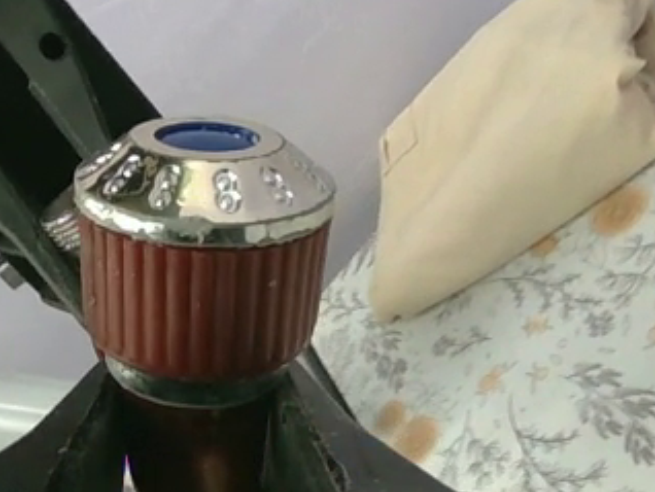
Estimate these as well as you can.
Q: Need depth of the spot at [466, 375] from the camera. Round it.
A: 57 cm
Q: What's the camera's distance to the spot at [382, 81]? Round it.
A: 80 cm
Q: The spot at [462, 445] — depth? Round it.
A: 53 cm
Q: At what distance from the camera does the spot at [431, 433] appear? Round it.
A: 56 cm
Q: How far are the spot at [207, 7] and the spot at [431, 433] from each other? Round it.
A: 42 cm
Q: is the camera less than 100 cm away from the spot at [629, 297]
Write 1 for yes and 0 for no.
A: 1
